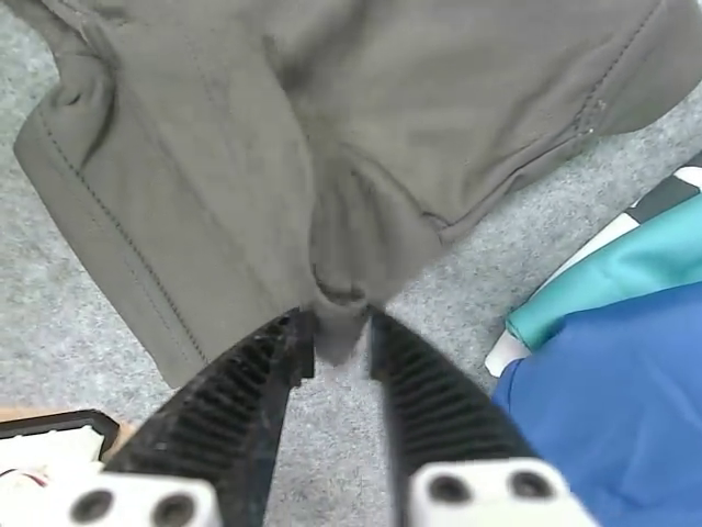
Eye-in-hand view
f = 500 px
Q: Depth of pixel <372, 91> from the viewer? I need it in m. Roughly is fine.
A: approximately 0.17 m
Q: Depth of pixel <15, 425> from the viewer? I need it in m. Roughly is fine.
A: approximately 0.22 m
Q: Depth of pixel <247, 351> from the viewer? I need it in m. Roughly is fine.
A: approximately 0.11 m
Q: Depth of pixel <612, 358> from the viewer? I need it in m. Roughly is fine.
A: approximately 0.16 m
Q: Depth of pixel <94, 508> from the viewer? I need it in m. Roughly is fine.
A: approximately 0.07 m
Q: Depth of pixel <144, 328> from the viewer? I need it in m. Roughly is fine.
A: approximately 0.20 m
